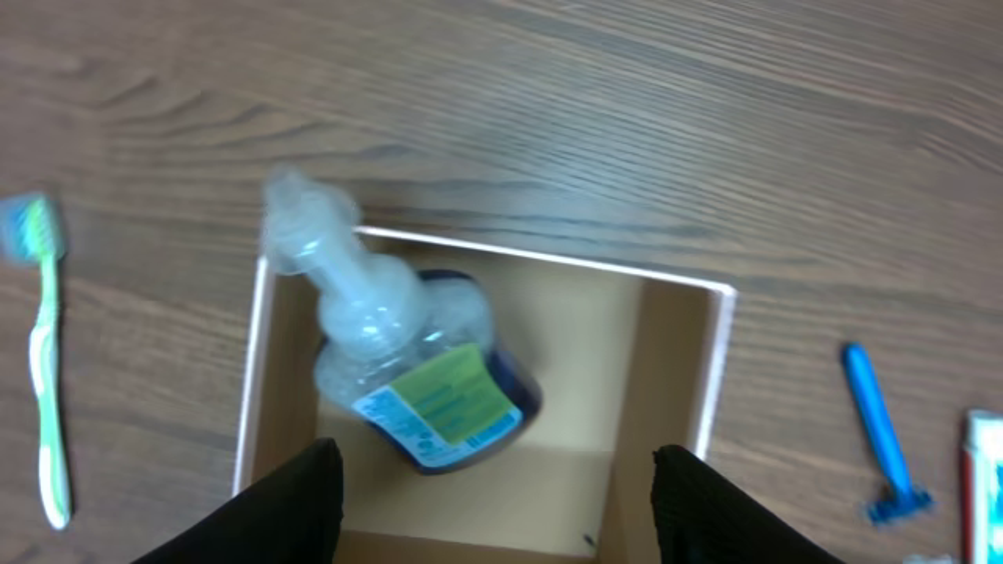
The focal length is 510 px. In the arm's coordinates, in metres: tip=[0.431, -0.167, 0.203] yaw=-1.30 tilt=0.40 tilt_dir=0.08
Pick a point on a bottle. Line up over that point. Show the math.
Bottle: at (412, 367)
Where the gripper would land: (479, 350)
Offset right in the image ≈ -0.027 m
Offset up in the image ≈ -0.007 m
Image right, in the arm's axes = (cos(yaw), sin(yaw)) = (cos(-1.30), sin(-1.30)) = (0.267, -0.964)
Image up, in the arm's axes = (-sin(yaw), cos(yaw)) = (0.964, 0.267)
Move = offset right × image right + offset up × image up = -0.027 × (0.267, -0.964) + (-0.007) × (0.964, 0.267) = (-0.014, 0.024) m
New position = tip + move = (0.431, -0.167) + (-0.014, 0.024) = (0.417, -0.143) m
Length of the move = √((-0.014)² + 0.024²) = 0.028 m
Lined up to begin with (within 0.02 m)? 0.028 ≥ 0.02, so no
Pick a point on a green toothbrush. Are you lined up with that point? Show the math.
Green toothbrush: at (33, 242)
Where the gripper would land: (479, 350)
Offset right in the image ≈ -0.243 m
Offset up in the image ≈ 0.043 m
Image right, in the arm's axes = (cos(yaw), sin(yaw)) = (cos(-1.30), sin(-1.30)) = (0.267, -0.964)
Image up, in the arm's axes = (-sin(yaw), cos(yaw)) = (0.964, 0.267)
Move = offset right × image right + offset up × image up = -0.243 × (0.267, -0.964) + 0.043 × (0.964, 0.267) = (-0.023, 0.246) m
New position = tip + move = (0.431, -0.167) + (-0.023, 0.246) = (0.408, 0.079) m
Length of the move = √((-0.023)² + 0.246²) = 0.247 m
Lined up (within 0.02 m)? 0.247 ≥ 0.02, so no
